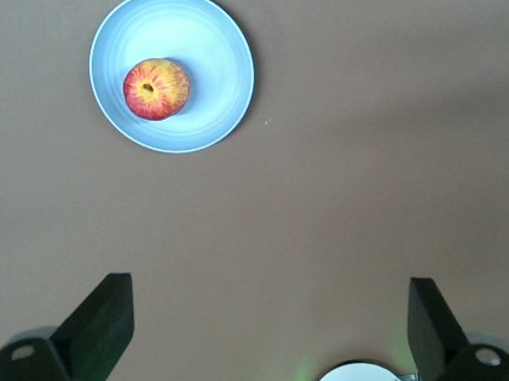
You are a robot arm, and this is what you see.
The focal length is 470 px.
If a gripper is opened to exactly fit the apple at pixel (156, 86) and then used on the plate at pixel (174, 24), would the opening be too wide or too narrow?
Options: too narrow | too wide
too narrow
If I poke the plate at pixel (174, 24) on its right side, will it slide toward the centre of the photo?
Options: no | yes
no
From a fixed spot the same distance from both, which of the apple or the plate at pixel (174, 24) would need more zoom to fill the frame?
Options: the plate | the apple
the apple
